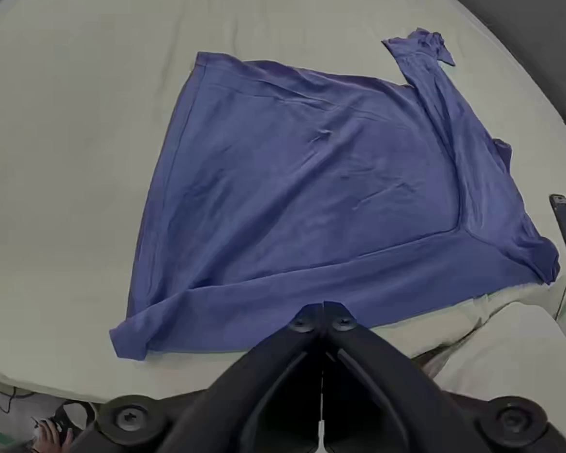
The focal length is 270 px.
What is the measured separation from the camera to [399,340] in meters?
0.252

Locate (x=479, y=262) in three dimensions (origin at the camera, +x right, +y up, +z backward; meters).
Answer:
(0.242, -0.054, -0.286)

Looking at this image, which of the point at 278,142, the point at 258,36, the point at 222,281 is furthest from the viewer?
the point at 258,36

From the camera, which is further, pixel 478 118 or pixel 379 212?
pixel 478 118

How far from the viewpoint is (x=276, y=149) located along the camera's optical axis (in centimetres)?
31.1

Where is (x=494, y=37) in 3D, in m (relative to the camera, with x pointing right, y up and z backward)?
(0.839, 0.735, -0.693)

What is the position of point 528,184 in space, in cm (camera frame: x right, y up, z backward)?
(45.9, 6.1, -37.6)

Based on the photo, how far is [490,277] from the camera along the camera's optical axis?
11.11 inches

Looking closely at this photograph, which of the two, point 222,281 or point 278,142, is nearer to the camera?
point 222,281

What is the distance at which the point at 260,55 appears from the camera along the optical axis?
373 millimetres

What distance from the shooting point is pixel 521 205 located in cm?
33.1

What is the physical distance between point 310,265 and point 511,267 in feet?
0.935

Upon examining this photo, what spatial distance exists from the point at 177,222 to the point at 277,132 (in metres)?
0.157

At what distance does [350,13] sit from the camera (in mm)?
488

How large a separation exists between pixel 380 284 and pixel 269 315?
0.114m

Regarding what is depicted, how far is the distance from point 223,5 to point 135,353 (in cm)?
58.4

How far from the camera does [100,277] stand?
0.756 feet

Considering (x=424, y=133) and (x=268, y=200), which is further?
(x=424, y=133)

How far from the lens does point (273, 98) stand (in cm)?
34.0

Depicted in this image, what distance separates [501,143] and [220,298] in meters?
0.504

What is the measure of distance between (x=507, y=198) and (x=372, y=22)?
48.4 centimetres

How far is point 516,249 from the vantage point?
0.302 meters

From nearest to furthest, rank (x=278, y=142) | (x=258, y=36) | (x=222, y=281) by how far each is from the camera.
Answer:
(x=222, y=281), (x=278, y=142), (x=258, y=36)
